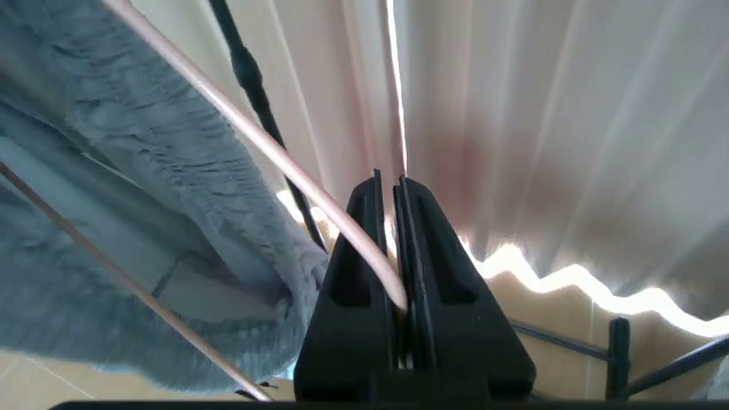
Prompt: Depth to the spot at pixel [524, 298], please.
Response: Approximately 1015mm.

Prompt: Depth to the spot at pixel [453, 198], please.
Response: Approximately 969mm.

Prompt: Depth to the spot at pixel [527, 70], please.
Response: Approximately 610mm.

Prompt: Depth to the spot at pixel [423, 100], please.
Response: Approximately 709mm.

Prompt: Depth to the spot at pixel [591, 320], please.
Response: Approximately 963mm.

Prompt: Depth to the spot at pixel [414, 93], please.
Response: Approximately 700mm.

